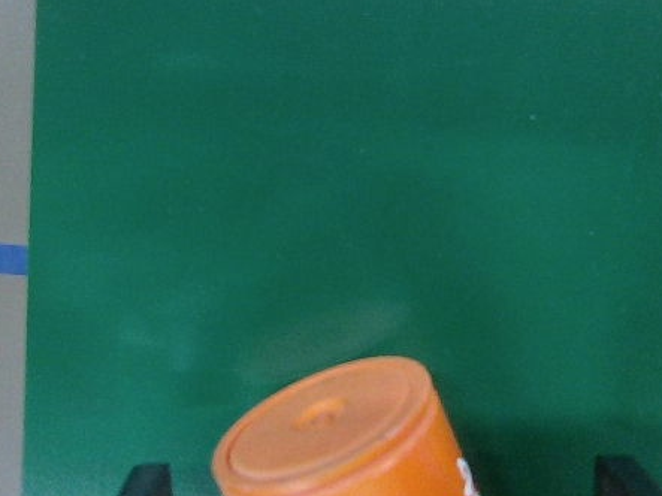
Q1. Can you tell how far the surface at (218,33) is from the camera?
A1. 139 millimetres.

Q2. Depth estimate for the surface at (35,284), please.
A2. 150 millimetres.

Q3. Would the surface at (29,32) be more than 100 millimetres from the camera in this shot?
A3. Yes.

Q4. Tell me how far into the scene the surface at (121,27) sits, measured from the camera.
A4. 139 millimetres.

